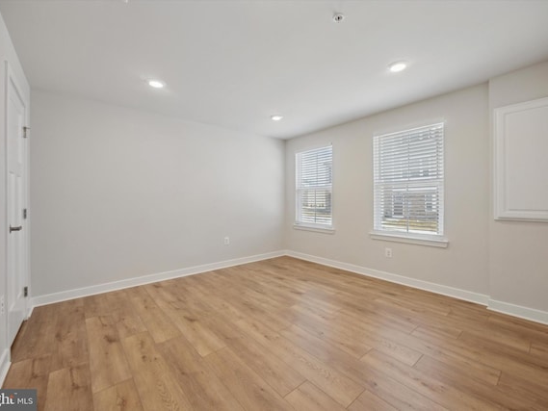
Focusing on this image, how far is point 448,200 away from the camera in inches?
115

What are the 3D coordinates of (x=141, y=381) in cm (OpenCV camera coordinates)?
(-86, 114, 159)

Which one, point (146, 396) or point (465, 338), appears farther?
point (465, 338)

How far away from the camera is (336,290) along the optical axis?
3.15 meters

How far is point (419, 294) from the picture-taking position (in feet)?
9.80

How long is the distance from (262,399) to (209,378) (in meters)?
0.40

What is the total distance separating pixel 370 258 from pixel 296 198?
1945 mm

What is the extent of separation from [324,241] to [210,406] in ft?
11.0

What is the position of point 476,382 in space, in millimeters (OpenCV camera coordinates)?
(1306, 1142, 1539)

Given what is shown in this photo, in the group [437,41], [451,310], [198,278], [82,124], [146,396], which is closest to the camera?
[146,396]

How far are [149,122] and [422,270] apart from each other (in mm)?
4288

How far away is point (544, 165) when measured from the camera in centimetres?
220

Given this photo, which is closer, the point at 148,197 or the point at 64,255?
the point at 64,255

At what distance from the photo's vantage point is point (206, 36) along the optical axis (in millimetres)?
1914

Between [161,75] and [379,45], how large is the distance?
6.89 ft

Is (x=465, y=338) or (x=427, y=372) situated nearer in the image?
(x=427, y=372)

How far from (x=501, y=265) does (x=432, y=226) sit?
77cm

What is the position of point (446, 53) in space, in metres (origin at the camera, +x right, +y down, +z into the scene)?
(1.52, -1.34, 2.10)

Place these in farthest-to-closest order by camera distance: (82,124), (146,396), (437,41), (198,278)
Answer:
(198,278) > (82,124) > (437,41) > (146,396)

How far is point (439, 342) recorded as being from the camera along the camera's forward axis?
6.49 ft

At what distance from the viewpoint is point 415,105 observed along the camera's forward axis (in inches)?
125

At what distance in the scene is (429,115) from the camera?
3.06 metres

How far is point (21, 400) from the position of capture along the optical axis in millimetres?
1360
